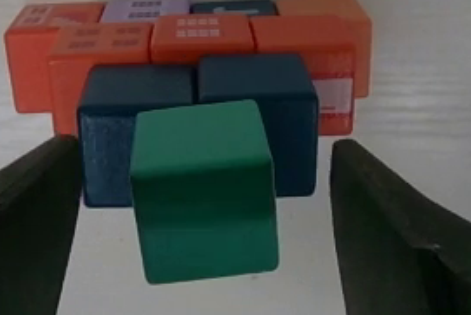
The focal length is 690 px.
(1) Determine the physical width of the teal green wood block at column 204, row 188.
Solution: 2.8 cm
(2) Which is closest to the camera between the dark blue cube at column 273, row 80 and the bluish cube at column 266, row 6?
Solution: The dark blue cube
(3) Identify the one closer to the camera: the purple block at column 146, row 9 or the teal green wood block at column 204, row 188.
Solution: The teal green wood block
